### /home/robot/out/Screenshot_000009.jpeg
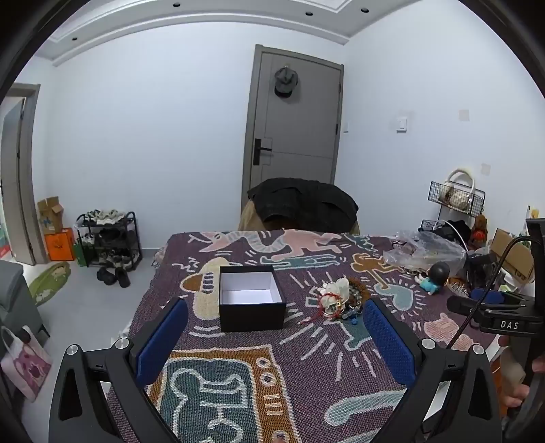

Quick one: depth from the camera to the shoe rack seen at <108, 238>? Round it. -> approximately 146 centimeters
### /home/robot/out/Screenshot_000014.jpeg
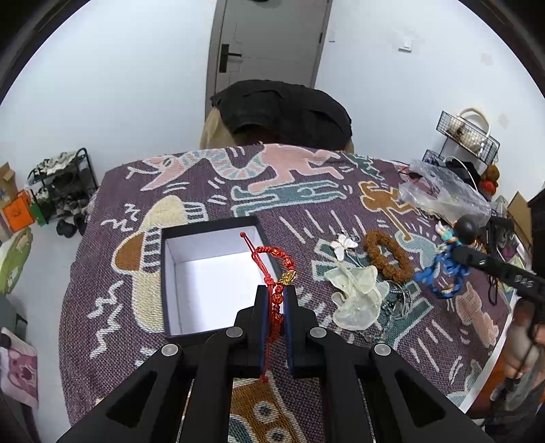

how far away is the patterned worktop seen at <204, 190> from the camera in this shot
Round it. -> approximately 34 centimeters
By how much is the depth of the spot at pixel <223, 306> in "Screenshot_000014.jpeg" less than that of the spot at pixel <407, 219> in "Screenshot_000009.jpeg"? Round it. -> 89 centimeters
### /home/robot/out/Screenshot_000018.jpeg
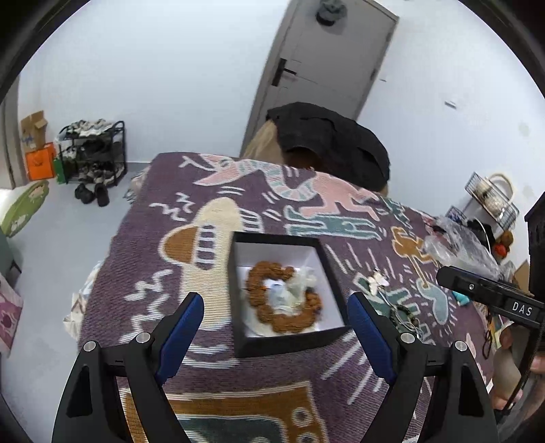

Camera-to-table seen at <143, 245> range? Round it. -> approximately 23 centimeters
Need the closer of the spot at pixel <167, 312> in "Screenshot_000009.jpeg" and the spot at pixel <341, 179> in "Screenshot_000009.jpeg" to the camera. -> the spot at pixel <167, 312> in "Screenshot_000009.jpeg"
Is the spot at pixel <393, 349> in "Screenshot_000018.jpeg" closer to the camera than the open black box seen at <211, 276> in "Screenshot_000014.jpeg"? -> yep
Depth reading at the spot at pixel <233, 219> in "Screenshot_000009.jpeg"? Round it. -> approximately 192 centimeters
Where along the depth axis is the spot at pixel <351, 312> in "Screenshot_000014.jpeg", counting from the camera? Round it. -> approximately 21 centimeters
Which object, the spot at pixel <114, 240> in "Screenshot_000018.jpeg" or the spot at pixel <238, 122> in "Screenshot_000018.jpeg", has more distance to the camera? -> the spot at pixel <238, 122> in "Screenshot_000018.jpeg"
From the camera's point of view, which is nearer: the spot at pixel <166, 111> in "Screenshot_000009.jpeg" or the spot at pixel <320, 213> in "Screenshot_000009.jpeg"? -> the spot at pixel <320, 213> in "Screenshot_000009.jpeg"
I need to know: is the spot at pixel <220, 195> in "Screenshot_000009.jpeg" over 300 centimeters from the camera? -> nope
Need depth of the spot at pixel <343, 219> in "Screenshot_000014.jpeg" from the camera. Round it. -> approximately 34 centimeters
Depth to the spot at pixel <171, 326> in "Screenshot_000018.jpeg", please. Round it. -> approximately 8 centimeters
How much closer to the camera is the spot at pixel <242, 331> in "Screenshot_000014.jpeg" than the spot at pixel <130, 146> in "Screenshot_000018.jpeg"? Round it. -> 125 centimeters
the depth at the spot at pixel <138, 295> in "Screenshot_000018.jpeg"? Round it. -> approximately 18 centimeters
